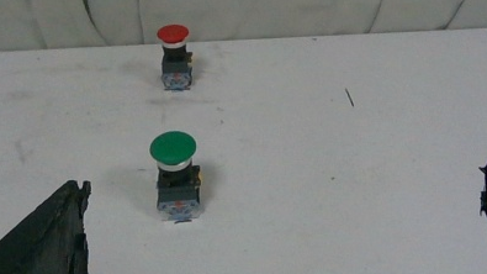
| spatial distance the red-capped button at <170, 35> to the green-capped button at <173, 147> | 0.210 metres. |
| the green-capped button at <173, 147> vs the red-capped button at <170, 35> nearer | The green-capped button. |
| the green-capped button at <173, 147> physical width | 0.037 metres. |
